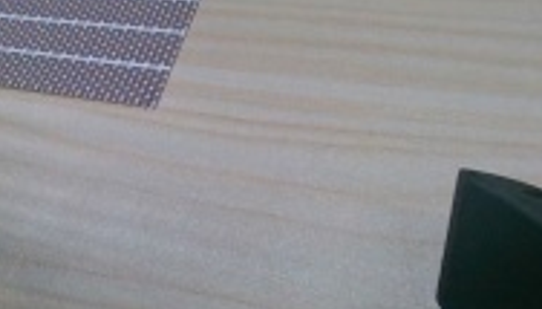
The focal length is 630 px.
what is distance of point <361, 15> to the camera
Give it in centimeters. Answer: 15.4 cm.
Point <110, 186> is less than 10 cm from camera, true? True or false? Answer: False.
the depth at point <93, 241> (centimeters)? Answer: 12.2 cm.
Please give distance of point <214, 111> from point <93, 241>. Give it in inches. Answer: 1.6 in.
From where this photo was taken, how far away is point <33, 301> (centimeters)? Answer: 11.5 cm.
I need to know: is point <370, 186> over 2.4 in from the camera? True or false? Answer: True.
